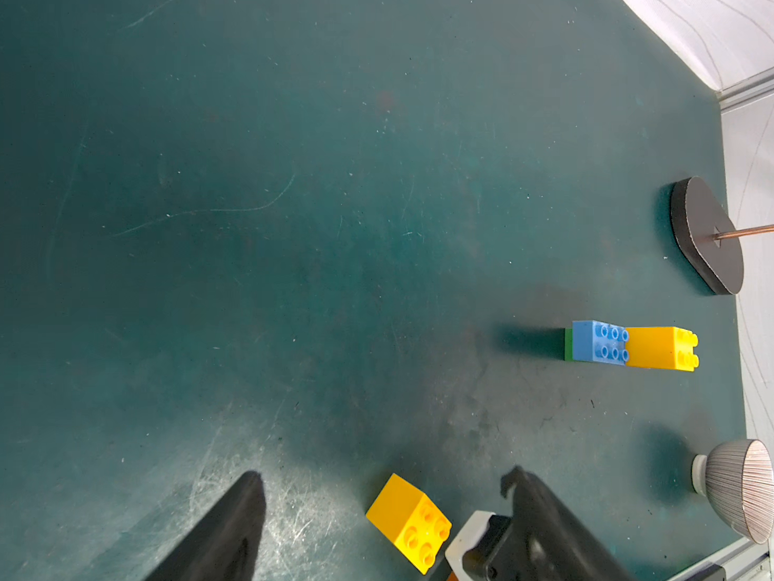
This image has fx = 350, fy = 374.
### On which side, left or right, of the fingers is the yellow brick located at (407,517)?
I'd say right.

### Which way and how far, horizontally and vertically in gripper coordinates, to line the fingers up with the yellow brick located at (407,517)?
Move 1.2cm to the right and 11.9cm down.

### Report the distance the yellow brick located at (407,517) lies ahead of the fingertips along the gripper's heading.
Estimated 7.1cm.

